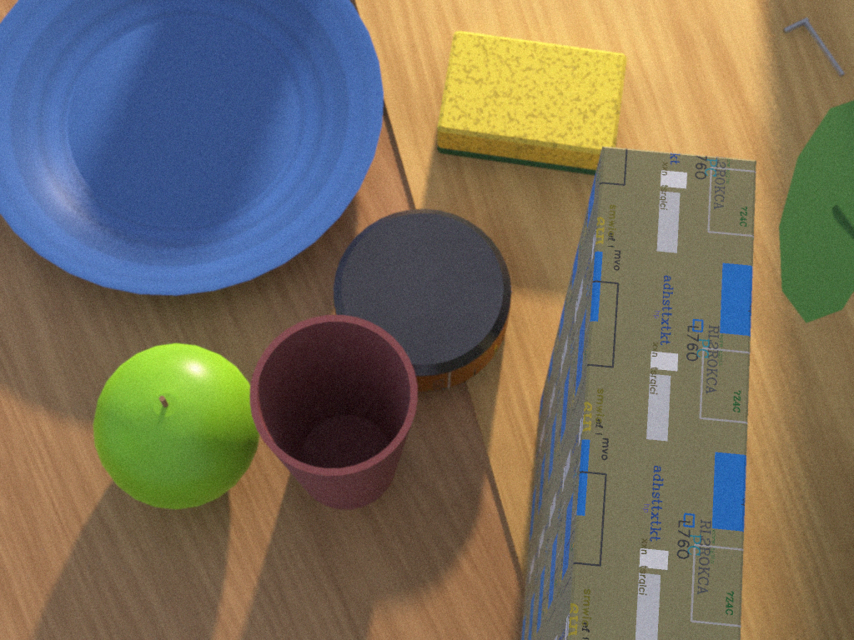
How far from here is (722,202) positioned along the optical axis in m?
0.482

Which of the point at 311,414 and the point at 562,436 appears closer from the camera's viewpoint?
the point at 562,436

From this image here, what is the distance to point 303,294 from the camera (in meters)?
0.779

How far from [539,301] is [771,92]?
0.170m

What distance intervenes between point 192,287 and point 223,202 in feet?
0.188

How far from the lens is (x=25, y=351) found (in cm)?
76.9

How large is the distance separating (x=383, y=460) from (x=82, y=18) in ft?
1.062

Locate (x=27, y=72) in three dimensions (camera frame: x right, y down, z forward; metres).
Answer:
(-0.206, -0.128, 0.805)

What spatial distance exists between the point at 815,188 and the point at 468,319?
0.184 m

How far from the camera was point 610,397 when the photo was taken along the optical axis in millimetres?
461

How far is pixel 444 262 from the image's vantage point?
0.744 metres

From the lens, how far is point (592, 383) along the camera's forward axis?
18.22 inches

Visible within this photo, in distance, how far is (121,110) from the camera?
2.653 ft

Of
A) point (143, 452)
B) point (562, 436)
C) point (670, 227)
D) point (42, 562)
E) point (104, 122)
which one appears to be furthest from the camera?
point (104, 122)

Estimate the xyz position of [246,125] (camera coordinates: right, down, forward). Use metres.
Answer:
(-0.093, -0.101, 0.806)

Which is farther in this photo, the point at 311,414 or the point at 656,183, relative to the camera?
the point at 311,414

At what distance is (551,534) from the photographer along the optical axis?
22.12 inches
